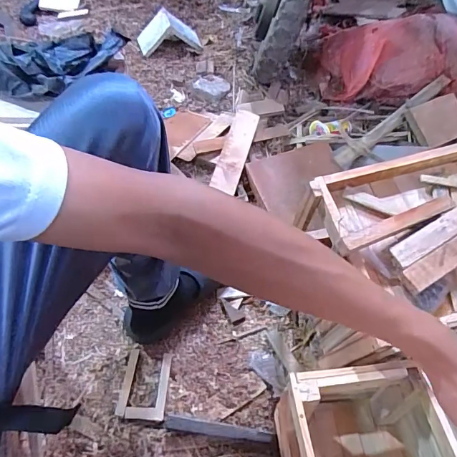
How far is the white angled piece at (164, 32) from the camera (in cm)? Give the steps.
Edge pixels: (137, 44), (202, 44)
Actual size ~ 18.4 cm
Apparent size = 202 - 137 = 65 px
Focal length ~ 410 px
Distance from the camera = focal length * actual size / apparent size = 410 * 18.4 / 65 = 116.1 cm
